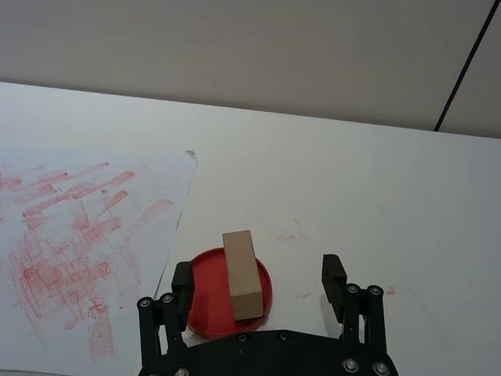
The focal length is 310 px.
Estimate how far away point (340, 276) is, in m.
0.157
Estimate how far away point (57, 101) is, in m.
0.384
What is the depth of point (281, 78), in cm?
34.5
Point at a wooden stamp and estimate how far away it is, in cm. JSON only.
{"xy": [241, 274], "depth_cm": 17.9}
